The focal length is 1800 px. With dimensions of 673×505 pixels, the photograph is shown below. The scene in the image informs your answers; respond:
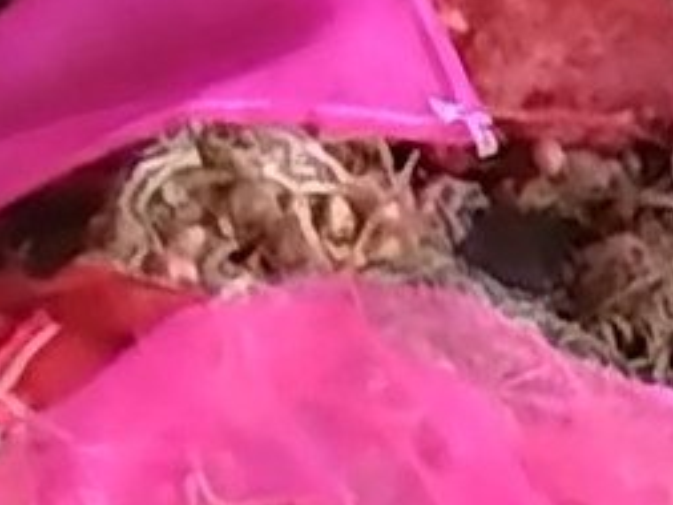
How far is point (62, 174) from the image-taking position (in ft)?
4.271

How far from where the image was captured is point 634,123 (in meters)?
1.463

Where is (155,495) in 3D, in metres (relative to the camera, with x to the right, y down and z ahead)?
(-0.061, 0.083, 0.628)

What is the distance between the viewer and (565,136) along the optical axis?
146.3 cm

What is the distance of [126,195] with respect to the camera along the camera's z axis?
1.220 meters

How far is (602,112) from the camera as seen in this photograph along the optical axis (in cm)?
146.4

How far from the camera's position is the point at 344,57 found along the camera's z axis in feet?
4.546

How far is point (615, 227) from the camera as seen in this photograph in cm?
141.4

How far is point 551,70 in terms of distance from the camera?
152.3 cm

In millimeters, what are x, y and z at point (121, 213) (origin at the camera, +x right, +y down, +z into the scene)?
(-141, -26, 1219)

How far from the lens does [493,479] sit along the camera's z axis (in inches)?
23.52

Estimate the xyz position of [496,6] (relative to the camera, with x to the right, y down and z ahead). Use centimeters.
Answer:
(13.3, -20.6, 149.5)

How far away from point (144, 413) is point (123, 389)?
0.011 meters
